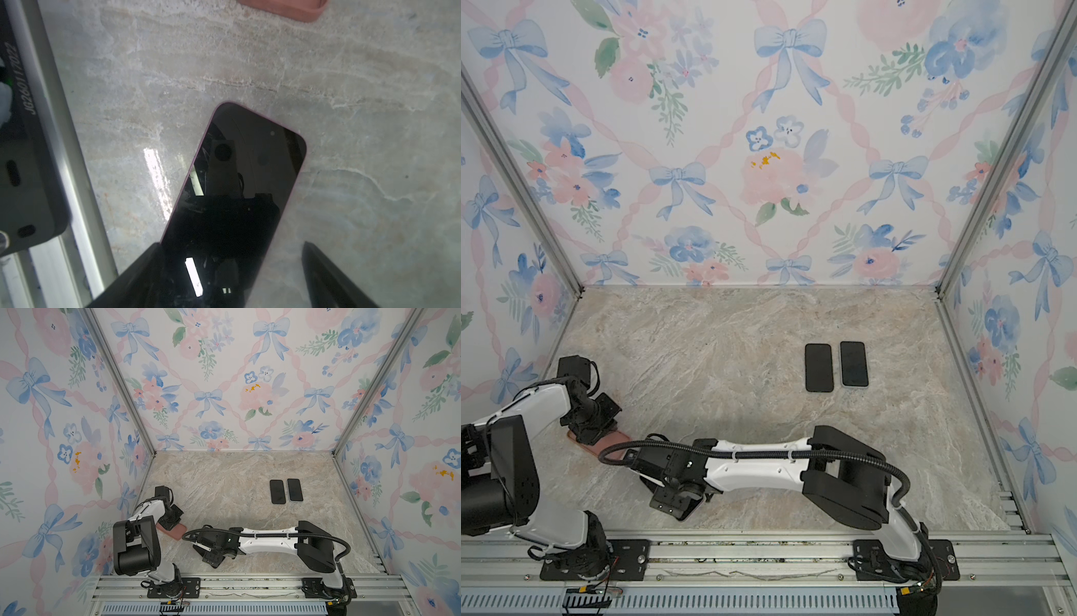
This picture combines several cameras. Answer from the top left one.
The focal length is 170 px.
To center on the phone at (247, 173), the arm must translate right.
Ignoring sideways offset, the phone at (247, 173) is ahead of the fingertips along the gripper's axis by 44 millimeters.
